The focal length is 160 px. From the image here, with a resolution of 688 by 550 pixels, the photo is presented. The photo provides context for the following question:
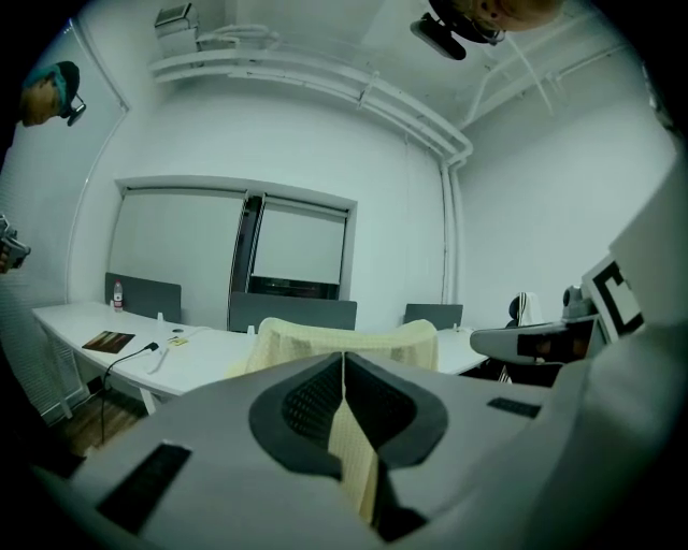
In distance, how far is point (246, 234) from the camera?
110.4 cm

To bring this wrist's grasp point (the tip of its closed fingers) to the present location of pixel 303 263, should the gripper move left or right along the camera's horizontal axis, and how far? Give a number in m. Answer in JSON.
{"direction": "left", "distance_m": 0.315}

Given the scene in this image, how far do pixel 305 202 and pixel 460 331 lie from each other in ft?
5.935

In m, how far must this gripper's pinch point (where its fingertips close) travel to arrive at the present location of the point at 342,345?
0.073

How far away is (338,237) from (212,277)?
1.004 meters

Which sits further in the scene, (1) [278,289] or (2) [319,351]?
(1) [278,289]

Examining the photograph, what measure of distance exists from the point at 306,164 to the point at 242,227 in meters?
0.677

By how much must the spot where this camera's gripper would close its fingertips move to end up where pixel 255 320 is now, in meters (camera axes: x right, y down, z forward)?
(-0.529, 0.218, 0.766)

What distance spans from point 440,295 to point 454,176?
58.01 inches

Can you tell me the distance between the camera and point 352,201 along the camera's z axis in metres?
1.200

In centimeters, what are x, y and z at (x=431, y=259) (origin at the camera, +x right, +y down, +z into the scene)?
(85.5, -15.1, 145.9)

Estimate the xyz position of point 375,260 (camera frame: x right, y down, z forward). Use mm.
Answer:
(250, -113, 1238)

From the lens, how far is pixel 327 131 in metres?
1.129

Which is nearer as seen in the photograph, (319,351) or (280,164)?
(319,351)

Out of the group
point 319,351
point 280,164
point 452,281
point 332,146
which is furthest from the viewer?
point 452,281

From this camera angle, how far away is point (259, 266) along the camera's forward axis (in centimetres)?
111.9

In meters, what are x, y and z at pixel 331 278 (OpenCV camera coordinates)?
(-0.095, 0.031, 1.309)

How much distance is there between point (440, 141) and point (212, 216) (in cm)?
223.8

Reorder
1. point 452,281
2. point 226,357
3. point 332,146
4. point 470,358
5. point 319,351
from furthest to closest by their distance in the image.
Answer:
point 452,281
point 332,146
point 470,358
point 226,357
point 319,351

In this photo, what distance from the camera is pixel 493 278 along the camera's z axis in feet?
4.112

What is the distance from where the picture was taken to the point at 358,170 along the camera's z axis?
1.213 meters

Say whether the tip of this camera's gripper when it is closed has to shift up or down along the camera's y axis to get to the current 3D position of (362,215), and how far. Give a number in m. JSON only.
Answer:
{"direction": "up", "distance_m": 0.517}

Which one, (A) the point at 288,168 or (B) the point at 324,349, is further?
(A) the point at 288,168

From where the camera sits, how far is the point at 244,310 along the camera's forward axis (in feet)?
2.807

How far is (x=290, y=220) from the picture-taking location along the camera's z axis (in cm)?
120.1

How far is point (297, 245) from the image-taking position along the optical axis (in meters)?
1.218

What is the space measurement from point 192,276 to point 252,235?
1.723ft
